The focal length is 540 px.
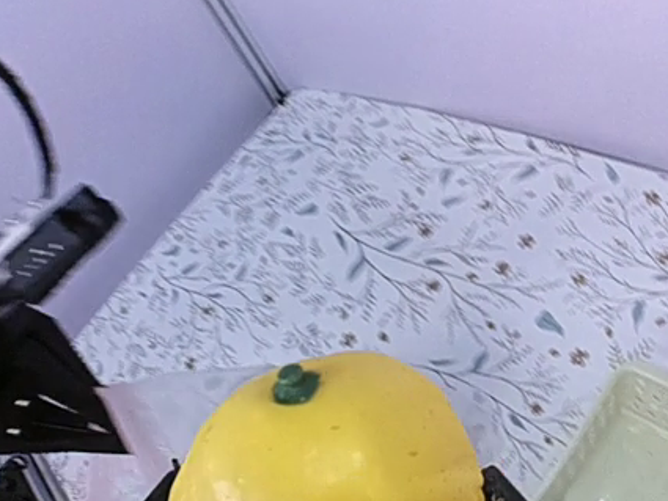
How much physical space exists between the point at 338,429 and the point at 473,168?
1.916ft

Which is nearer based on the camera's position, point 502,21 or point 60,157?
point 502,21

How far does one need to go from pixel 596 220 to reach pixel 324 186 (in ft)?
1.166

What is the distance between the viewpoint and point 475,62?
1.923 ft

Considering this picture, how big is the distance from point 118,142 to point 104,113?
2.01 inches

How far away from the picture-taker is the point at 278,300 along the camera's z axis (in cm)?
62.9

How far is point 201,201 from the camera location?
812 mm

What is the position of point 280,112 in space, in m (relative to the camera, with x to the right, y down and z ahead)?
(-0.089, -0.229, 0.867)

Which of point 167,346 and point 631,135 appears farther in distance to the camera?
point 167,346

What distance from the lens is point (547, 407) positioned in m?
0.427

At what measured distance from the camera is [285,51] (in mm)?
822

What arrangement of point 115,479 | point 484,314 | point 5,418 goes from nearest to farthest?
point 5,418 < point 115,479 < point 484,314

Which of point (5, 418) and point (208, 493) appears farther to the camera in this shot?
point (5, 418)

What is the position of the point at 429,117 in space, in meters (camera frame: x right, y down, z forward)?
(0.131, -0.180, 0.703)

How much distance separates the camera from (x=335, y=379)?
80 millimetres

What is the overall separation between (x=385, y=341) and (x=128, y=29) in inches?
22.79

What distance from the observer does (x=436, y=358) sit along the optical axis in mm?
503

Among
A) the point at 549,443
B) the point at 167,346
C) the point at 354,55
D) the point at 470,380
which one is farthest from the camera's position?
the point at 354,55

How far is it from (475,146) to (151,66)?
0.496m

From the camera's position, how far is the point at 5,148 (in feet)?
2.092

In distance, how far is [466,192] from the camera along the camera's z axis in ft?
1.978

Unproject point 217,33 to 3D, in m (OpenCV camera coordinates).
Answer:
(-0.192, -0.356, 0.819)

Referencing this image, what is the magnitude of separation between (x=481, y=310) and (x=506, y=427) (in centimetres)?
12.3
